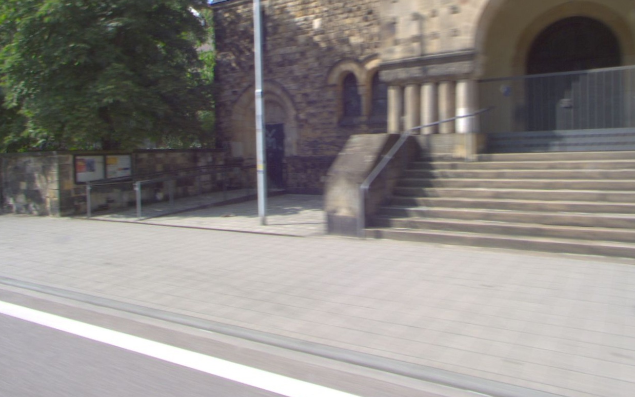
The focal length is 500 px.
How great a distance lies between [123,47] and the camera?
14.2m

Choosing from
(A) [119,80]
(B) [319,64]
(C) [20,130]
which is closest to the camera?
(A) [119,80]

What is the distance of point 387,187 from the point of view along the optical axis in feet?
32.7

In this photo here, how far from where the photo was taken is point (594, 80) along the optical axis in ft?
33.0

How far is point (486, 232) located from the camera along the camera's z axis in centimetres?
825

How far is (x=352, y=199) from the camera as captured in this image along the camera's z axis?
30.1 ft

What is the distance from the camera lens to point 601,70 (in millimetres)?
9875

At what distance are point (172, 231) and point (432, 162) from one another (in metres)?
5.63

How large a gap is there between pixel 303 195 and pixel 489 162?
7.56 m

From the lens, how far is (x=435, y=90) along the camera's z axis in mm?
11192

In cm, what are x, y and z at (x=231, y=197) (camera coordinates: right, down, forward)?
(-262, -4, 1536)

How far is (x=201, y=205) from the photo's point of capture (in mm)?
14112

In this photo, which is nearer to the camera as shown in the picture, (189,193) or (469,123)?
(469,123)

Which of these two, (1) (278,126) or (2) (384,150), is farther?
(1) (278,126)

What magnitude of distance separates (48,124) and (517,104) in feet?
37.5

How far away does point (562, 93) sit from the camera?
10.3 meters

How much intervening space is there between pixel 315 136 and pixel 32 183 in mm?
8565

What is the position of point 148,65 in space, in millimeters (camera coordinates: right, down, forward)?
(-5176, -3917, 15197)

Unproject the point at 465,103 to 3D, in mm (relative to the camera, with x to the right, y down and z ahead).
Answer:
(3150, -1933, 10613)

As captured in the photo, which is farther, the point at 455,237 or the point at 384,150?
the point at 384,150

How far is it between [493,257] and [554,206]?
6.02 feet

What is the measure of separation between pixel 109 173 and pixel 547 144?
462 inches

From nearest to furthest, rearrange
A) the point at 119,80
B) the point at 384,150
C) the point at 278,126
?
the point at 384,150, the point at 119,80, the point at 278,126
